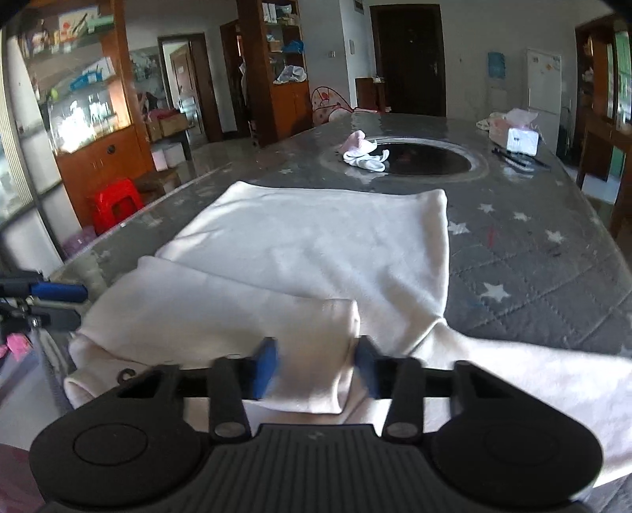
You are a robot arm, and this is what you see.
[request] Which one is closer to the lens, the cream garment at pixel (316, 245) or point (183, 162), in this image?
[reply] the cream garment at pixel (316, 245)
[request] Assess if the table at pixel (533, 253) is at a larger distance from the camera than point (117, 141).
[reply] no
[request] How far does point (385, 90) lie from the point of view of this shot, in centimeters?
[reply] 380.0 cm
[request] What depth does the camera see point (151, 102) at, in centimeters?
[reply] 349.1 cm
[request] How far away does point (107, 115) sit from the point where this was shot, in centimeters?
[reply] 153.1 cm
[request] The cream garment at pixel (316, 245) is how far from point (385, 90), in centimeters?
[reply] 462.1 cm
